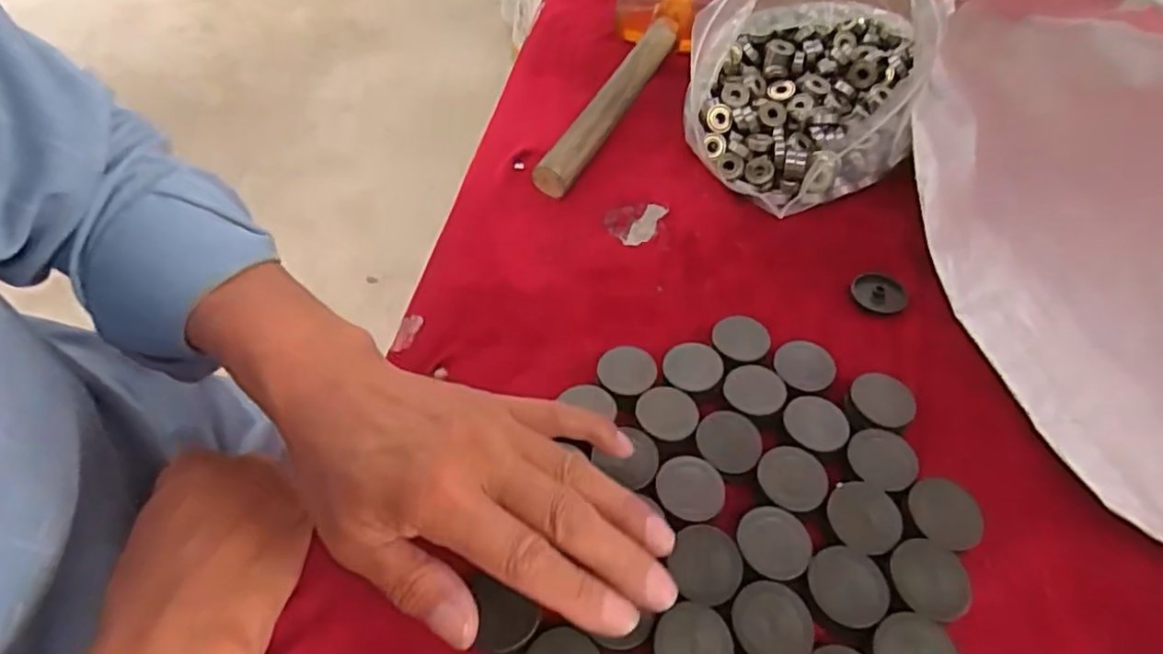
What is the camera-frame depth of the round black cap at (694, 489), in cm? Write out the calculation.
Opposite edges: (655, 489), (725, 489)
Physical size across the view ≈ 3.4 cm
Apparent size = 725 − 655 = 70 px
Focal length ≈ 650 px
Depth = focal length × physical size / apparent size = 650 × 3.4 / 70 = 31.6 cm
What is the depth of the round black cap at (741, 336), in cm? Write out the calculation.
Opposite edges: (711, 338), (770, 338)
Physical size across the view ≈ 3.5 cm
Apparent size = 770 − 711 = 59 px
Depth = focal length × physical size / apparent size = 650 × 3.5 / 59 = 38.6 cm
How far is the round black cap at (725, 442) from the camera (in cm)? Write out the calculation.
Opposite edges: (695, 442), (762, 442)
Physical size across the view ≈ 3.4 cm
Apparent size = 762 − 695 = 67 px
Depth = focal length × physical size / apparent size = 650 × 3.4 / 67 = 33.0 cm
